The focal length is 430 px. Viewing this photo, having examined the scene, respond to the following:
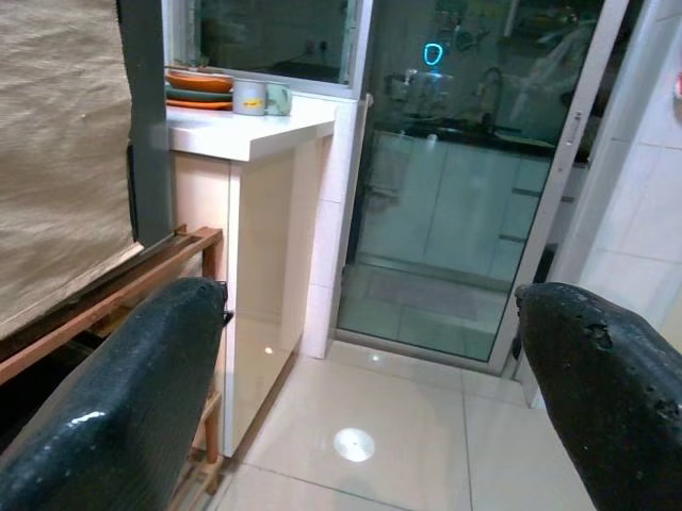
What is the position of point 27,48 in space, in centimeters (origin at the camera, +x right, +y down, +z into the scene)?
(-25.2, -16.3, 34.5)

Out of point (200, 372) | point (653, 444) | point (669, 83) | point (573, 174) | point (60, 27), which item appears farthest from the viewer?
point (573, 174)

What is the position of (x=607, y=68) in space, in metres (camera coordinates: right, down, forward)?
(0.659, -0.452, 1.057)

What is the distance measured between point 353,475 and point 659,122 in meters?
1.057

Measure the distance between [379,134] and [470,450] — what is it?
88.6 centimetres

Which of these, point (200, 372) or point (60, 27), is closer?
point (200, 372)

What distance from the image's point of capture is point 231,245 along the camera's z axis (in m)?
0.742

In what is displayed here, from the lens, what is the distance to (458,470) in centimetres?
104.0

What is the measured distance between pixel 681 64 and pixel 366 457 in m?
1.124

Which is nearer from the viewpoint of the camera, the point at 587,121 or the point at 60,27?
the point at 60,27

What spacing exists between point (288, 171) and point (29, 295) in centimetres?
58.1

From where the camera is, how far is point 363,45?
1085 millimetres

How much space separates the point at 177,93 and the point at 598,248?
3.482 ft

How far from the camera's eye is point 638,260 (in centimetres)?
104.8

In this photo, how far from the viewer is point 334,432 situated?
1.107m

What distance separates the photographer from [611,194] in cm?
102.3

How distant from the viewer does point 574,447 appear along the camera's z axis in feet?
0.258

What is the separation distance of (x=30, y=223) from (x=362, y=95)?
35.97 inches

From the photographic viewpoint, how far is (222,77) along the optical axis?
981mm

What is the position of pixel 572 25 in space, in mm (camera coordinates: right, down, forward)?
(573, -560, 1058)

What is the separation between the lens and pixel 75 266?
1.418ft

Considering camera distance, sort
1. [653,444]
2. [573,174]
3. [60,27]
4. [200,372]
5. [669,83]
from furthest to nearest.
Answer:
[573,174], [669,83], [60,27], [200,372], [653,444]
